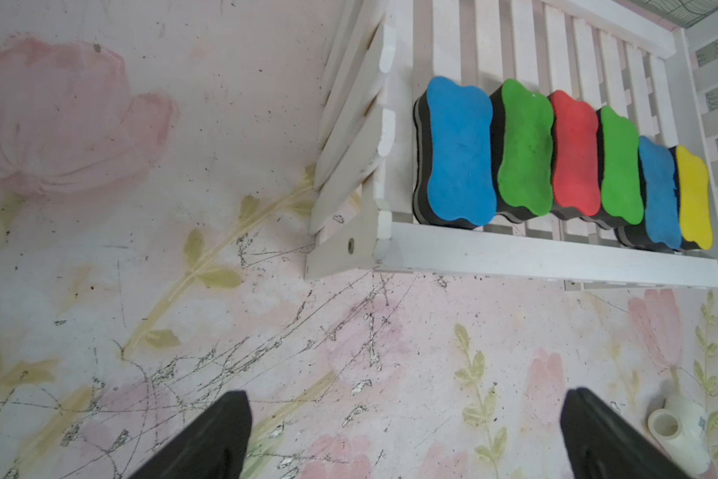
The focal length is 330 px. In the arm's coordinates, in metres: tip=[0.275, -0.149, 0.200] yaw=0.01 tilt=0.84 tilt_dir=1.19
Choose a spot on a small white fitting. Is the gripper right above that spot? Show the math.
Small white fitting: pixel (681, 431)
Where the gripper would land: (313, 357)
Offset right in the image ≈ 0.387 m
Offset up in the image ≈ -0.080 m
Image right, in the arm's axes = (cos(yaw), sin(yaw)) = (cos(0.01), sin(0.01)) = (1.000, 0.010)
Image up, in the arm's axes = (-sin(yaw), cos(yaw)) = (-0.010, 1.000)
Move = offset right × image right + offset up × image up = 0.387 × (1.000, 0.010) + (-0.080) × (-0.010, 1.000) = (0.388, -0.076) m
Goal = tip + move = (0.275, -0.149) + (0.388, -0.076) = (0.663, -0.225) m
Distance to move = √(0.388² + (-0.076)²) = 0.395 m
Lined up (within 0.02 m)? 0.395 ≥ 0.02, so no
